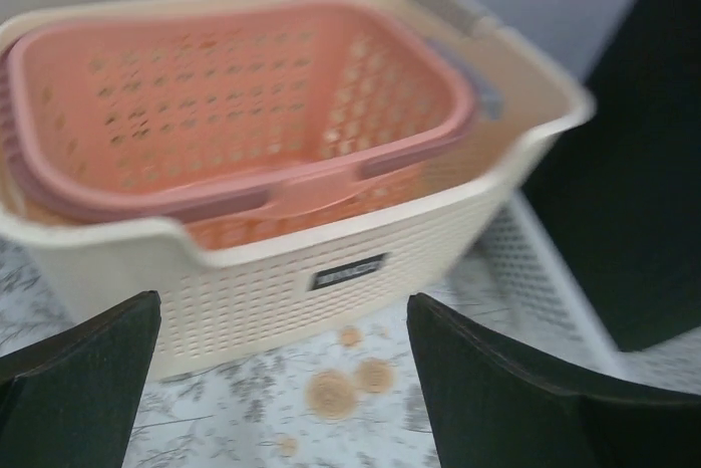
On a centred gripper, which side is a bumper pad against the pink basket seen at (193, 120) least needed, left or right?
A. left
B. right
B.
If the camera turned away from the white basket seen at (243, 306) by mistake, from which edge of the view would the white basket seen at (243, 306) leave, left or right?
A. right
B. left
B.
